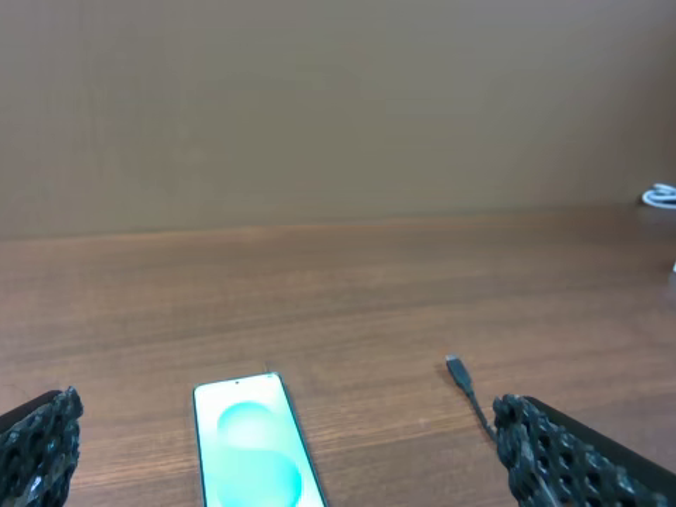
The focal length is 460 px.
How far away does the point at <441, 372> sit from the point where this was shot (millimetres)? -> Close to 392 millimetres.
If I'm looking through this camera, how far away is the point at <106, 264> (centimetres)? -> Close to 50.4 centimetres.
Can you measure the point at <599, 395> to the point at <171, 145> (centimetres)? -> Best guess: 51.0 centimetres.
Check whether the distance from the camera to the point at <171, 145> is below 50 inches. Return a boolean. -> True
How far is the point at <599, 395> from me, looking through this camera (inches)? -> Around 15.2 inches.
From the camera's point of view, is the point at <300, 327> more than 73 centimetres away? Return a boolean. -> False
